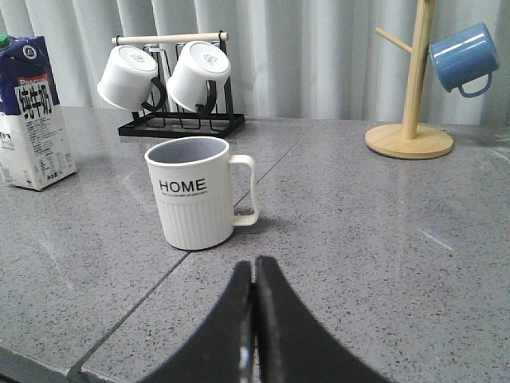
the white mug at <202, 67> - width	78 millimetres
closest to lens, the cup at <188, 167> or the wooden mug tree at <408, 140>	the cup
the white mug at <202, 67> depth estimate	619 millimetres
